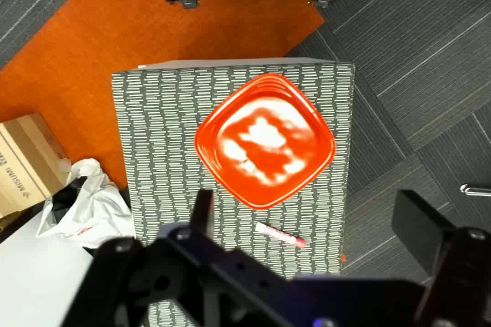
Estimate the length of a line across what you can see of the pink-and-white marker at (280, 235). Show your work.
Actual span ~ 13.1 cm
Edges: (255, 225), (306, 246)
Span in pixels = sqrt((306 - 255)**2 + (246 - 225)**2) = 55 px
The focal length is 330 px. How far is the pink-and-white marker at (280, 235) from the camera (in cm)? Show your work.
Depth = focal length * actual span / span in pixels = 330 * 13.1 / 55 = 78.6 cm
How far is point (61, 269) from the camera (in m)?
1.203
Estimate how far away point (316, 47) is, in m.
1.185
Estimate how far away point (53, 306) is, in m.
1.092
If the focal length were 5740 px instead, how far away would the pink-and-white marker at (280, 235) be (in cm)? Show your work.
Depth = focal length * actual span / span in pixels = 5740 * 13.1 / 55 = 1367.2 cm
